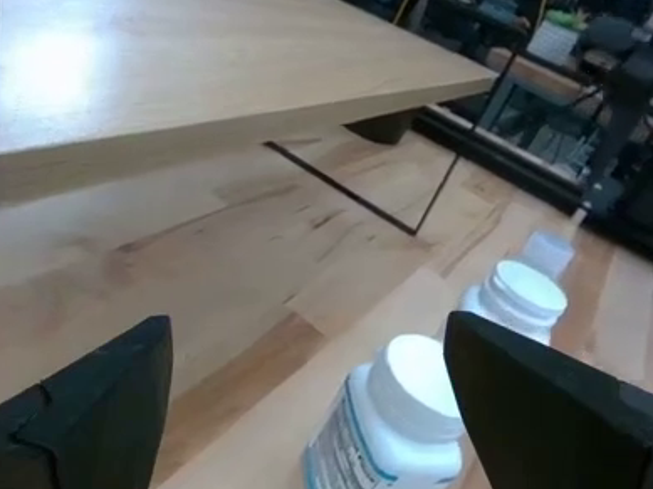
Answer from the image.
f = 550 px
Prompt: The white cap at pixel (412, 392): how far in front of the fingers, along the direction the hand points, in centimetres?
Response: 6.1 centimetres

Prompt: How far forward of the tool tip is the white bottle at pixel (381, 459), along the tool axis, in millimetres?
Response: 59 millimetres

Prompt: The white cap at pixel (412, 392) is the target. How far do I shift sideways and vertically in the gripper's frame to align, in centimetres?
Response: 4.2 centimetres to the right / 5.5 centimetres down

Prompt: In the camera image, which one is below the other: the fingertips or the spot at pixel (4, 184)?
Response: the fingertips

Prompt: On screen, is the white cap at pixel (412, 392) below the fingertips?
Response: yes

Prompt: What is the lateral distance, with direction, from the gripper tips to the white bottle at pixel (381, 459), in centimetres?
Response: 3.4 centimetres to the right

